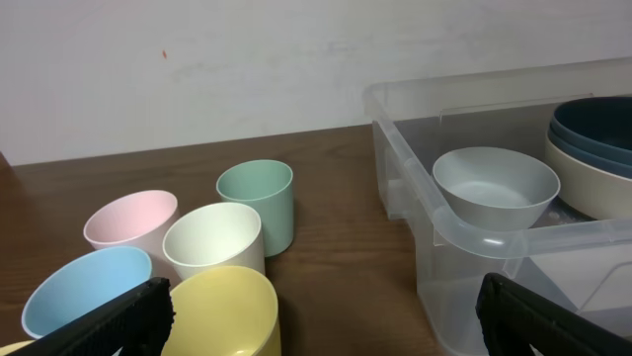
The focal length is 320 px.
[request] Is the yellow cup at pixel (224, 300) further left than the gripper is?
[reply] yes
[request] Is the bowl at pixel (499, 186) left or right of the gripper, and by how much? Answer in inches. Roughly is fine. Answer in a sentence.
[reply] Lining my fingers up with the bowl at pixel (499, 186) takes a sideways move of 8 inches to the right.
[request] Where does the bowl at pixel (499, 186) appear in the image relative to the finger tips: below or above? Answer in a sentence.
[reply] In the image, the bowl at pixel (499, 186) is above the finger tips.
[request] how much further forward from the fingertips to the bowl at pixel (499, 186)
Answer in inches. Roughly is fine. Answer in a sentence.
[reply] Along the tool axis, the bowl at pixel (499, 186) sits beyond the tool tip by 10 inches.
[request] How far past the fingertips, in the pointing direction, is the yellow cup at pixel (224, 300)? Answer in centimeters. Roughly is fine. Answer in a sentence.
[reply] In the pointing direction, the distance still to close between the jaws and the yellow cup at pixel (224, 300) is 9 centimeters.
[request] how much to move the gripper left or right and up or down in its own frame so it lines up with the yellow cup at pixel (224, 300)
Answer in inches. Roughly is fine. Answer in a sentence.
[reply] It's 3 inches to the left and 4 inches down in the gripper's frame.
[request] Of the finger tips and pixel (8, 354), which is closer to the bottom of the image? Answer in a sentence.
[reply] Pixel (8, 354) is nearer the bottom of the image than the finger tips.
